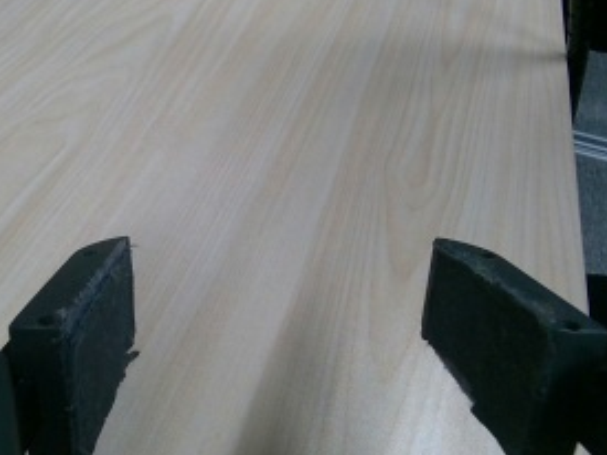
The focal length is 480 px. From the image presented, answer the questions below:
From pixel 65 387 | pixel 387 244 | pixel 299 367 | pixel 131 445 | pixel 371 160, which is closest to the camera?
pixel 65 387

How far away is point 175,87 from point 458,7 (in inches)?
8.04

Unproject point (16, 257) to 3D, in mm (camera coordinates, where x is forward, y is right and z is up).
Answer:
(173, -112, -11)

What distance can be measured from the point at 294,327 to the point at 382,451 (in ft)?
0.16

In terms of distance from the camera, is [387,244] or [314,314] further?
[387,244]

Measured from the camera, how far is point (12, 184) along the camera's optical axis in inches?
7.66

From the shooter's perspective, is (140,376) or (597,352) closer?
(597,352)

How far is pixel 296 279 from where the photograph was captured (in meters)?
0.18

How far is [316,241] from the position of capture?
0.20 metres

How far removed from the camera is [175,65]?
0.26 m

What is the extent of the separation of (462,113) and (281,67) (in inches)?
3.93

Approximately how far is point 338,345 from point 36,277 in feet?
0.38

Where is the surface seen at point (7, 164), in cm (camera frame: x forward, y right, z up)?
(20.2, -13.4, 2.9)

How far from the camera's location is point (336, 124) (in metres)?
0.25

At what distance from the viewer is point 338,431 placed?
15.1 cm

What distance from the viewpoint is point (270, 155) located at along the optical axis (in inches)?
8.89

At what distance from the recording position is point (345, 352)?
0.17 metres

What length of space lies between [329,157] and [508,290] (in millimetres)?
155

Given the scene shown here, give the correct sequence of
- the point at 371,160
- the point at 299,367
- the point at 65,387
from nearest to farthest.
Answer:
the point at 65,387, the point at 299,367, the point at 371,160

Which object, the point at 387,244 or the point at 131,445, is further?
the point at 387,244

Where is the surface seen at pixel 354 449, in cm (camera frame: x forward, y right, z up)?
(14.8, 1.5, -6.8)

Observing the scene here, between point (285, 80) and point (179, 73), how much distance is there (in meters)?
0.06

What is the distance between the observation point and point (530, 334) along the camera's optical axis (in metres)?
0.08
